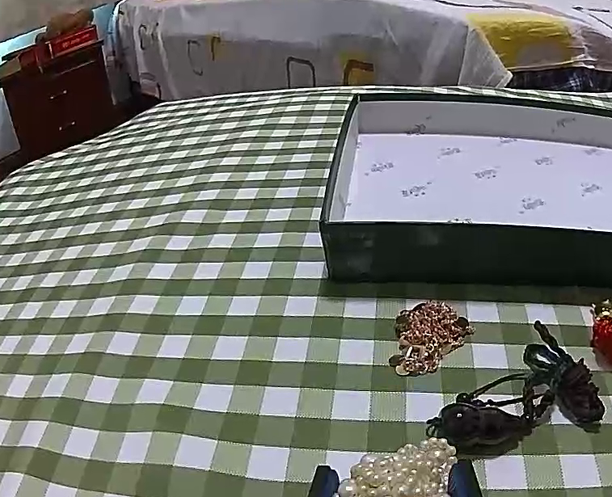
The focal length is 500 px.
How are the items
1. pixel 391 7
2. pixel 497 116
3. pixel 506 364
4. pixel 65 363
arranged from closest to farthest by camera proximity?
pixel 506 364 → pixel 65 363 → pixel 497 116 → pixel 391 7

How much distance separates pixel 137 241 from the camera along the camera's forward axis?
0.315 metres

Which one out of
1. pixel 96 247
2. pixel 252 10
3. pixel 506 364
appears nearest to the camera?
pixel 506 364

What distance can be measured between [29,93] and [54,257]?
188.1 centimetres

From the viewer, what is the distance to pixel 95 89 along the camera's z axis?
1937mm

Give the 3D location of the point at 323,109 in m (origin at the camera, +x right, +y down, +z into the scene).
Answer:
(0.013, -0.137, 0.475)

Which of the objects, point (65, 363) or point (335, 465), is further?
point (65, 363)

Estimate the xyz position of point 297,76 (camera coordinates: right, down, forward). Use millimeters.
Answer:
(-28, -347, 958)

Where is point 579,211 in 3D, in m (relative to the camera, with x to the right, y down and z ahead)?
(0.173, -0.031, 0.287)

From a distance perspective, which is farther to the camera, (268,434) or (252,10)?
(252,10)

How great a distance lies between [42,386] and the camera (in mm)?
218

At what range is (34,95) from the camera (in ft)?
5.857

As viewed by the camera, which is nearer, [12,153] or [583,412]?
[583,412]

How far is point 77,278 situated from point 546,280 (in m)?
0.274

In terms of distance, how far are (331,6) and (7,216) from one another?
64.5 centimetres

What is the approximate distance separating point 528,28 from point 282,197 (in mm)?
533

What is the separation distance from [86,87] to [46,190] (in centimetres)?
175.7

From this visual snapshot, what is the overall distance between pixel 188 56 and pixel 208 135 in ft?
3.577

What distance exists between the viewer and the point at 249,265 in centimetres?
27.4

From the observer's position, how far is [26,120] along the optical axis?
5.939 feet

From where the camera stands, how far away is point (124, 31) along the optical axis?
1.912m

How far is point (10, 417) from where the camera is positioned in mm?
204

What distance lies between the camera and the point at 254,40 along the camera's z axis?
1.052 m
